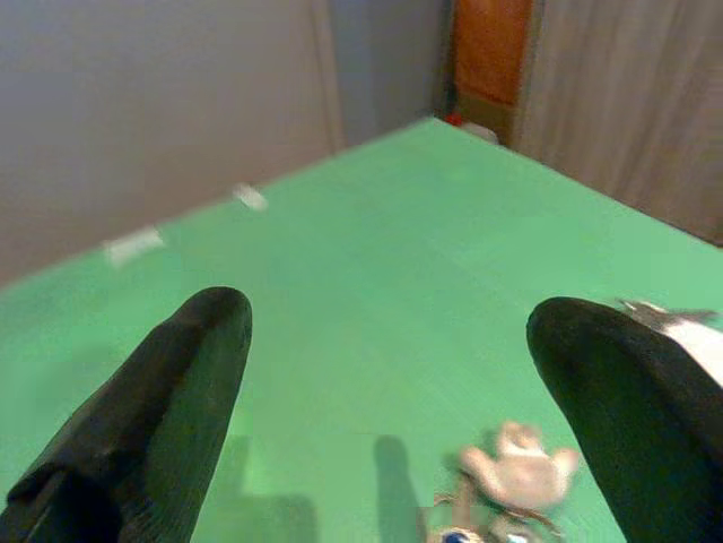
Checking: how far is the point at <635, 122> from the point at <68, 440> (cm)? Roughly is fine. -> 90
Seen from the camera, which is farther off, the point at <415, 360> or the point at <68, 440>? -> point at <415, 360>
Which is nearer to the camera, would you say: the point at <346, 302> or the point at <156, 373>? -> point at <156, 373>
